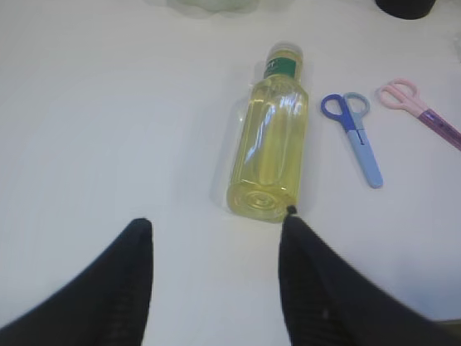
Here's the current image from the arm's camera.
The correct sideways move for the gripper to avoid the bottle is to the left.
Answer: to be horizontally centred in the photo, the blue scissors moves left.
